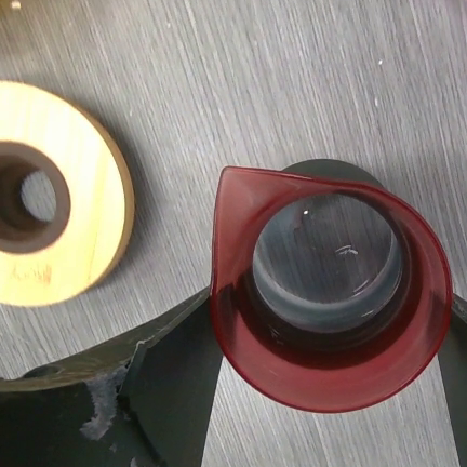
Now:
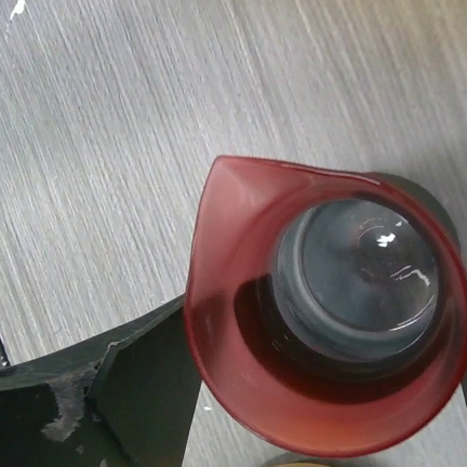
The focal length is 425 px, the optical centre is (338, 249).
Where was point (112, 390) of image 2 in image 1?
on the gripper
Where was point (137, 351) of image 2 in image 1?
on the gripper
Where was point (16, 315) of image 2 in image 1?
out of view
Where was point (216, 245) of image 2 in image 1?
moved
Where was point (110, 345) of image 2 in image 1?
on the gripper
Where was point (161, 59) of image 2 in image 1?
out of view
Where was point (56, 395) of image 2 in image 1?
on the gripper
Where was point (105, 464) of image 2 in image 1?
on the gripper
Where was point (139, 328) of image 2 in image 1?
on the gripper
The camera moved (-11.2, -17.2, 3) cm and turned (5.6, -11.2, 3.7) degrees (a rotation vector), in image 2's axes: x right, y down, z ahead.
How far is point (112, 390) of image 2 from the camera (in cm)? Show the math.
Match in image 1: it moves with the camera, so can't triangulate
Depth ≈ 8.3 cm
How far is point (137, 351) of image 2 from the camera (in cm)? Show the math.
Match in image 1: it moves with the camera, so can't triangulate
Depth ≈ 9.4 cm
